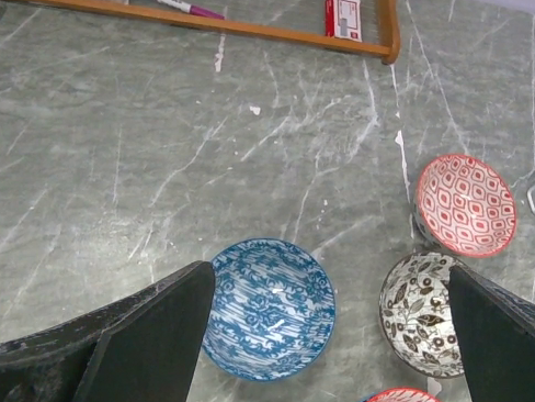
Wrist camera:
Operator: So is the pink bowl at (464, 208) left of the fingers, or right of them?
Robot: right
Operator: what's the side-to-side gap from the fingers to the blue bowl at (272, 315)
Robot: 2.3 inches left
Operator: Robot, how far forward along the gripper's axis is the pink bowl at (464, 208) from your fingertips?
Robot: 9.2 inches
Operator: How far ahead, along the approach direction, is the blue bowl at (272, 315) from the gripper fingers?
Robot: 4.2 inches
